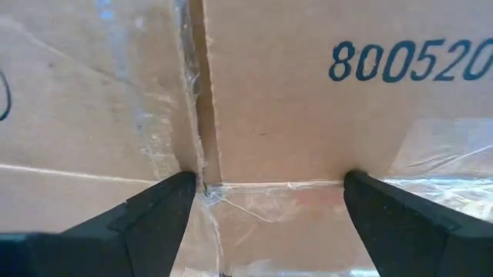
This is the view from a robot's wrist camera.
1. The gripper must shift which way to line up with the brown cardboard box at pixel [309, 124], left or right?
Right.
